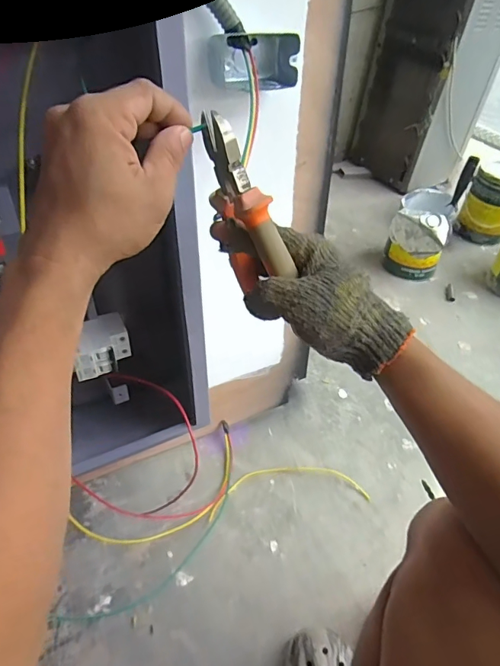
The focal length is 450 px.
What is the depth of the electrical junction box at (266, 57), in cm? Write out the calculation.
Endpoints: (207, 52), (300, 51)
Real size ≈ 10.6 cm
Size in pixels = √((300 − 207)² + (52 − 51)²) = 93 px
Distance = focal length × real size / size in pixels = 450 × 10.6 / 93 = 51.3 cm
